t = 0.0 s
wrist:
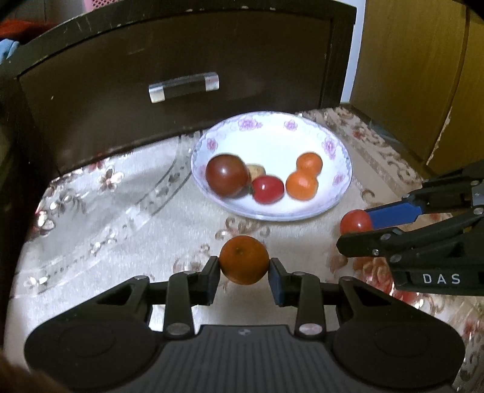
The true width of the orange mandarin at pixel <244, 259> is three centimetres.
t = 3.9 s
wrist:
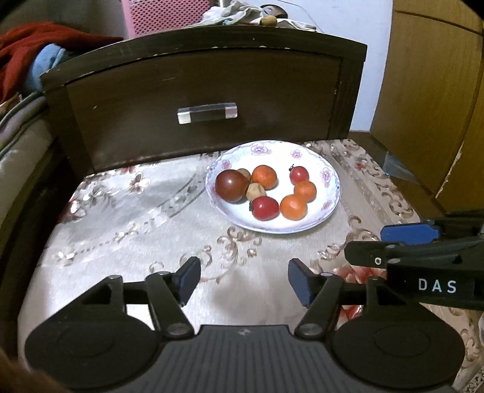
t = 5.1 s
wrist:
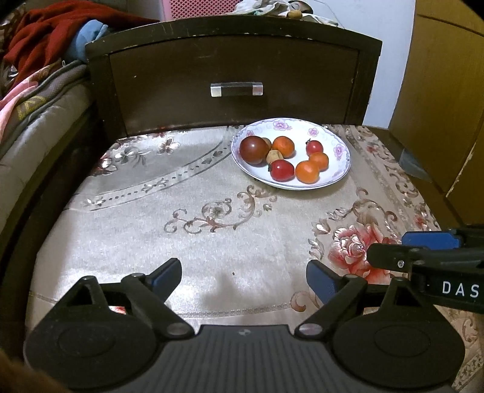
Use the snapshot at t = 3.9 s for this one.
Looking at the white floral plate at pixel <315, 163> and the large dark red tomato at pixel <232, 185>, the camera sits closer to the large dark red tomato.
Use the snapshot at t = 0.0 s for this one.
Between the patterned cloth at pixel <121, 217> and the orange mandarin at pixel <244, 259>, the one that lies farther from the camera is the patterned cloth.
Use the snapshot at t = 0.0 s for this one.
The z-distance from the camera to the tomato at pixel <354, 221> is sixteen centimetres.
